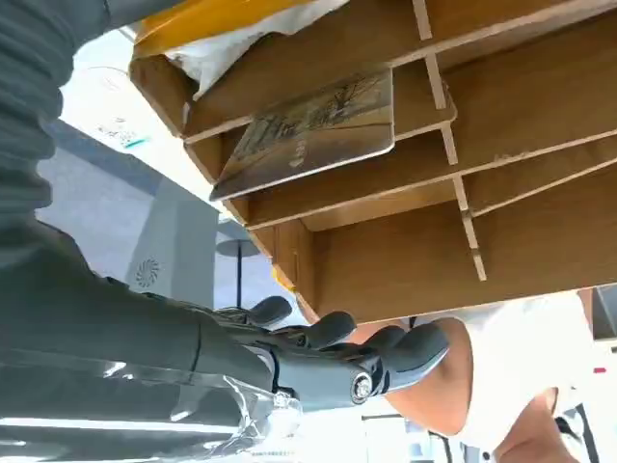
Q: From the camera, how far is the spot at pixel <612, 264>? (Unit: inches) Leave out the unit.
A: 7.9
Q: Which of the spot at pixel <342, 295> or the spot at pixel <302, 209> is the shorter distance from the camera?
A: spot at pixel <302, 209>
Q: Judge whether the spot at pixel <263, 173> lies more than 2 inches away from the camera.
A: yes
Q: The spot at pixel <431, 119> and the spot at pixel <319, 296>: which is further from the camera?
A: spot at pixel <319, 296>
Q: depth of the spot at pixel <486, 109>
(Unit: inches) Leave out the unit.
A: 6.8
Q: What's the as-the-crow-flies distance from the spot at pixel <342, 295> to the spot at pixel <486, 109>? (Unit: inches) Leave out the unit.
A: 5.3
